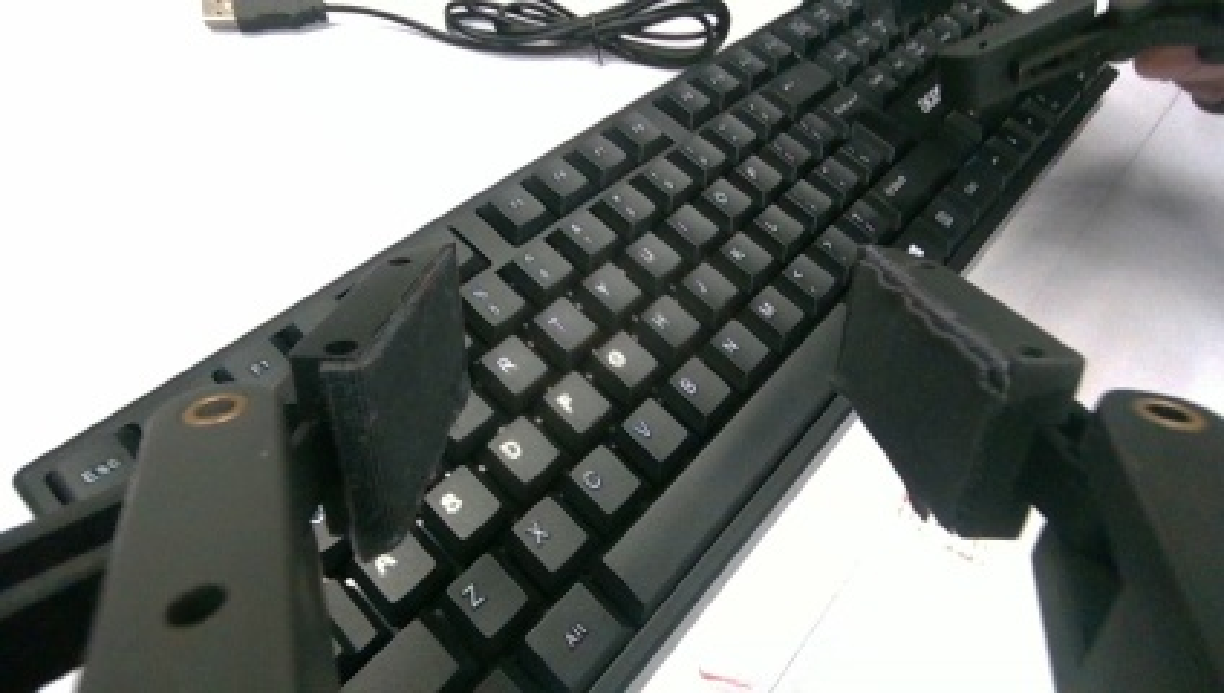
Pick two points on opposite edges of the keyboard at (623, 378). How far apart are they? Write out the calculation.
Physical span ≈ 13.1 cm
Edge pixels: (504, 180), (731, 556)
Span in pixels = √((731 − 504)² + (556 − 180)²) = 439 px
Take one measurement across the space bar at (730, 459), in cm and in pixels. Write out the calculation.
Physical span ≈ 1.5 cm
Edge pixels: (713, 443), (757, 484)
Span in pixels = √((757 − 713)² + (484 − 443)²) = 60 px
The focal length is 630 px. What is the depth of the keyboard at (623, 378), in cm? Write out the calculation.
Distance from the camera = focal length × physical span / span in pixels = 630 × 13.1 / 439 = 18.8 cm
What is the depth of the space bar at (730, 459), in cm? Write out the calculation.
Distance from the camera = focal length × physical span / span in pixels = 630 × 1.5 / 60 = 15.8 cm
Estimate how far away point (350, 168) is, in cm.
22.0
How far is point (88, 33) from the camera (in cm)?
23.7
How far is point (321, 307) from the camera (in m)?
0.166
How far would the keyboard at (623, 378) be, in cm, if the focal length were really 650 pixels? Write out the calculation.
Distance from the camera = focal length × physical span / span in pixels = 650 × 13.1 / 439 = 19.4 cm
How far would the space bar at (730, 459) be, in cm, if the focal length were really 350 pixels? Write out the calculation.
Distance from the camera = focal length × physical span / span in pixels = 350 × 1.5 / 60 = 8.8 cm
